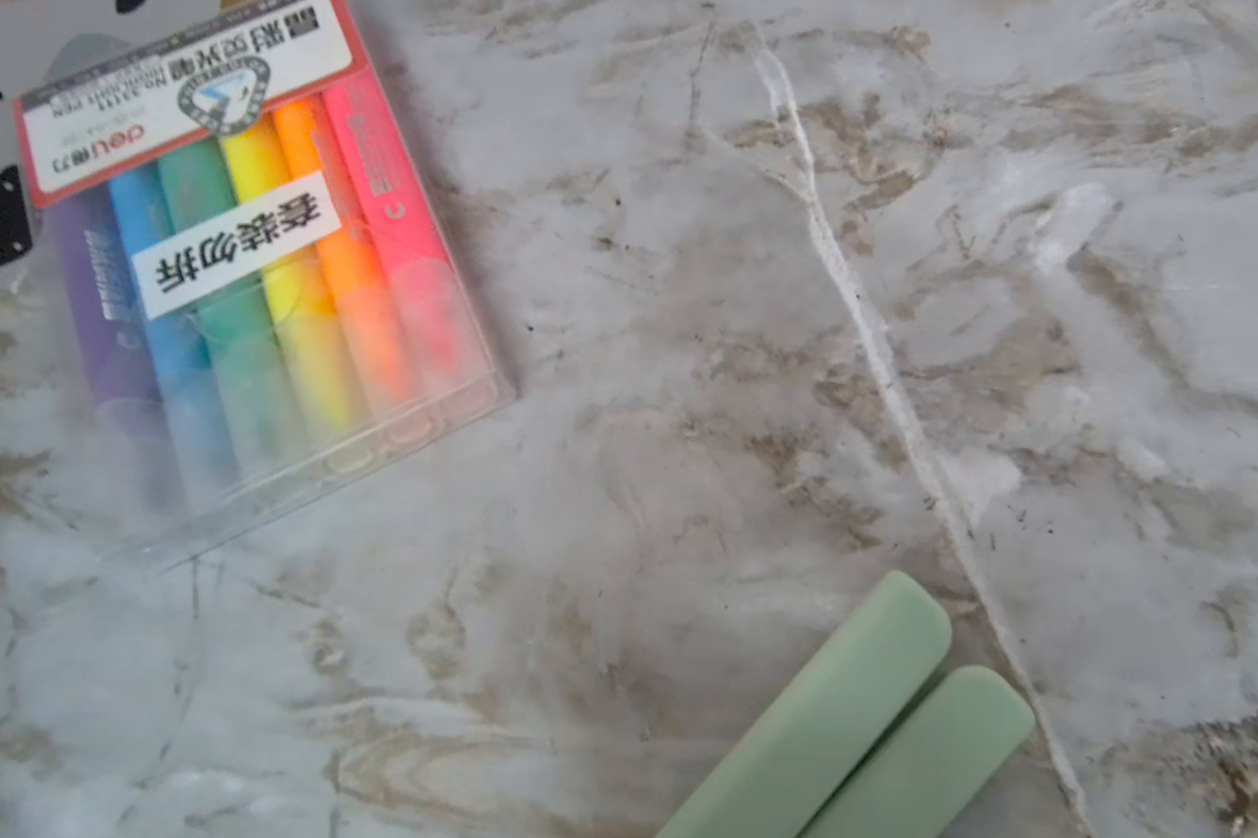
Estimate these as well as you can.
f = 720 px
- Planning a pinch grasp on the rainbow-striped highlighter packet at (248, 273): how wide is it? Round it. Say it as you would aloud.
- Nine centimetres
- The rainbow-striped highlighter packet at (248, 273) is how far from the camera? Round it. Say it as you would aloud.
- Eighteen centimetres
